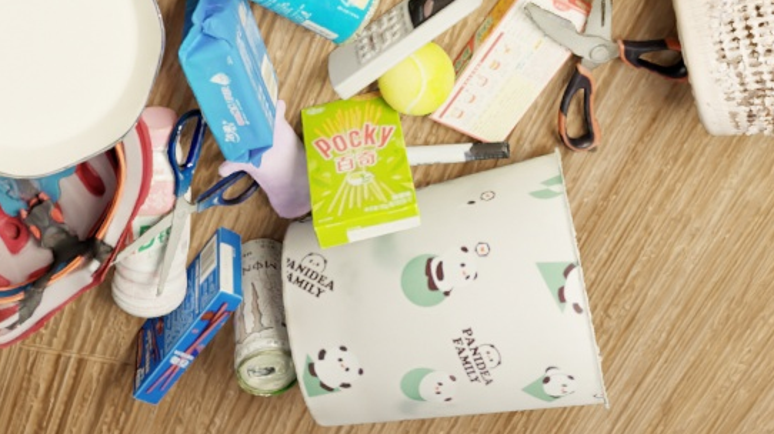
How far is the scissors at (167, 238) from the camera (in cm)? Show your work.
Edges: (196, 110), (134, 316)
Physical size parallel to the image plane ≈ 18.5 cm
Size in the image = √((196 − 134)² + (316 − 110)²) = 215 px
Focal length ≈ 1310 px
Distance = focal length × physical size ÷ size in the image = 1310 × 18.5 ÷ 215 = 112.7 cm
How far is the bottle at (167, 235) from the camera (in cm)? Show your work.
Edges: (171, 118), (150, 317)
Physical size parallel to the image plane ≈ 17.7 cm
Size in the image = √((171 − 150)² + (317 − 118)²) = 200 px
Distance = focal length × physical size ÷ size in the image = 1310 × 17.7 ÷ 200 = 115.9 cm
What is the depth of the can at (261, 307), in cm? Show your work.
Edges: (250, 240), (268, 396)
Physical size parallel to the image plane ≈ 14.2 cm
Size in the image = √((268 − 250)² + (396 − 240)²) = 157 px
Distance = focal length × physical size ÷ size in the image = 1310 × 14.2 ÷ 157 = 118.5 cm
